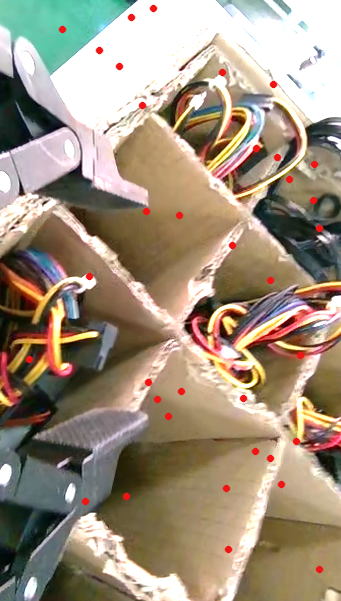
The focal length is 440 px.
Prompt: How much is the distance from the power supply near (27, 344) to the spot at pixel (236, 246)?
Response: Roughly 15.7 cm.

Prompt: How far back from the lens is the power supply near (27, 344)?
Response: Estimated at 16.4 cm.

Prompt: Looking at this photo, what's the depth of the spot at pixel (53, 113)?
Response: About 10.0 cm from the camera.

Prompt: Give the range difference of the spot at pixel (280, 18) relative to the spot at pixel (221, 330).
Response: About 197.7 cm further away.

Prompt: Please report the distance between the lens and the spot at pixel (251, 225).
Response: The spot at pixel (251, 225) sits about 26.5 cm away.

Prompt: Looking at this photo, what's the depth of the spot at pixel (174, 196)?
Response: Its depth is about 27.2 cm.

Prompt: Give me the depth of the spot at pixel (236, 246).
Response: That's 27.9 cm.

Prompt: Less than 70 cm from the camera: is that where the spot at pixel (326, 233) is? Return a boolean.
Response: true

